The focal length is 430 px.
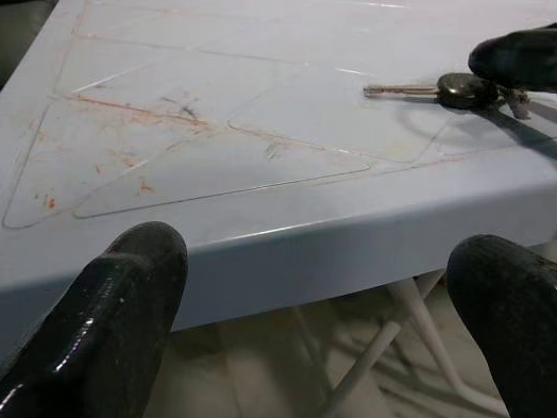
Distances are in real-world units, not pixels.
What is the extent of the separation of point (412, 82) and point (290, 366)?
0.735m

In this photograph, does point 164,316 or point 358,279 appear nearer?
point 164,316

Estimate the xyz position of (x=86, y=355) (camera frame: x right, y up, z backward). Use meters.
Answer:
(-0.026, -0.020, -0.059)

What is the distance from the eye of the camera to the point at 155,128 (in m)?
0.246

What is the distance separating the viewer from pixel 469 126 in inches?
9.59

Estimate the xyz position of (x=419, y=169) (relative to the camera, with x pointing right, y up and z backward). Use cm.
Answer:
(6.8, 1.9, -20.8)

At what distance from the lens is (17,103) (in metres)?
0.278

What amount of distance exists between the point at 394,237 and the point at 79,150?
16.4cm

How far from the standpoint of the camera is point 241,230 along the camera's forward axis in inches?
6.83

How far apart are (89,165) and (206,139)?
5.9 cm

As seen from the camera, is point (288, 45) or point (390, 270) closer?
point (390, 270)

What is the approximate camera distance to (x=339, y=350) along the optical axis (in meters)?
0.924

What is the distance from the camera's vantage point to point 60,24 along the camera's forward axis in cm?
44.7

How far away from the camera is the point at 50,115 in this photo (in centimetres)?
26.3

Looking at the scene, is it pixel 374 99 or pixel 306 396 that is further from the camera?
pixel 306 396

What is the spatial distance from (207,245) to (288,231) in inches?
1.27

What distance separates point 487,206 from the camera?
0.196 metres

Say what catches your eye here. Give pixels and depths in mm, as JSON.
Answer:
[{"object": "keys", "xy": [443, 90], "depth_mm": 259}]
